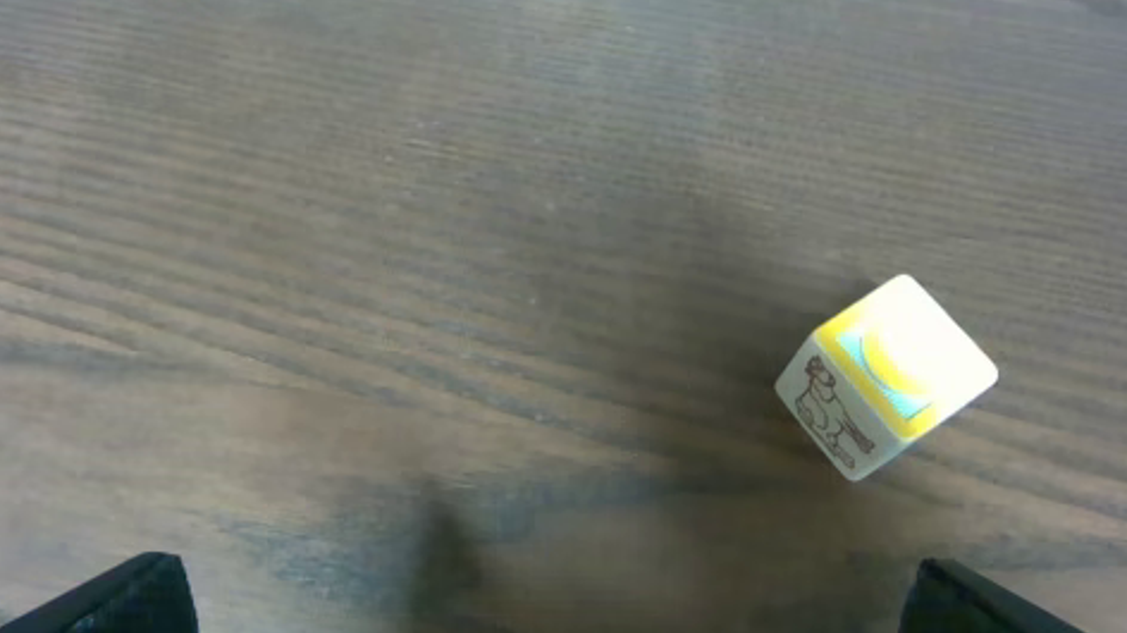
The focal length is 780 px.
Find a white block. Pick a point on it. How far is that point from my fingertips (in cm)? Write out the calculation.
Where the fingertips would meet: at (532, 598), depth ≈ 9.5 cm
White block: at (887, 371), depth ≈ 16.2 cm
Ahead = object depth − fingertip depth = 16.2 − 9.5 = 6.7 cm
Right of the fingertips ≈ 7.4 cm
Down from the fingertips ≈ -2.4 cm
Total distance = √(ahead² + right² + down²) = √(6.7² + 7.4² + (-2.4)²) = 10.3 cm
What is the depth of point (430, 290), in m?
0.207
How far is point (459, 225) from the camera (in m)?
0.216
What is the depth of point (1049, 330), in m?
0.204
